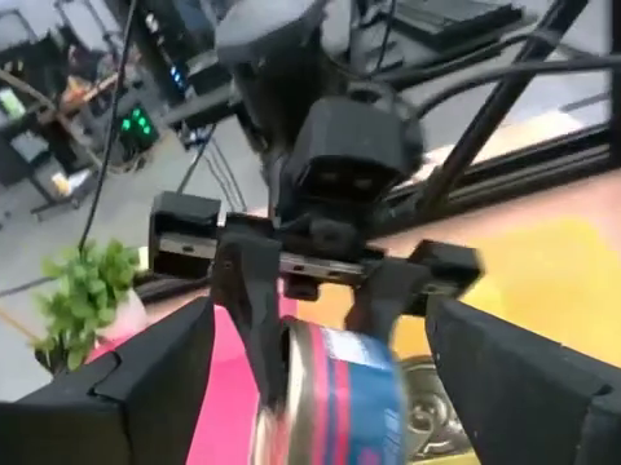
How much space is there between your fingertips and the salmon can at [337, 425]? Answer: Approximately 57 millimetres.
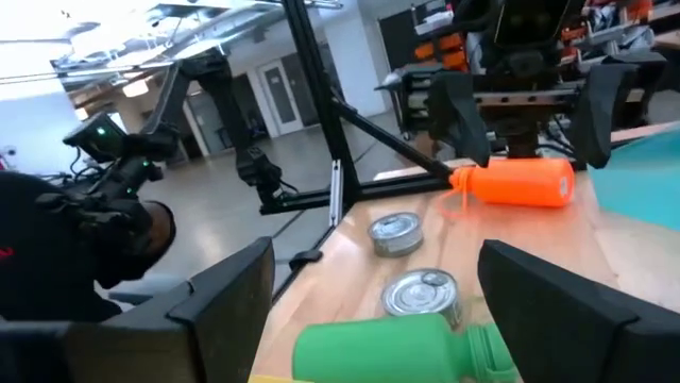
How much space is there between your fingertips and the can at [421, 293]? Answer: Approximately 292 millimetres.
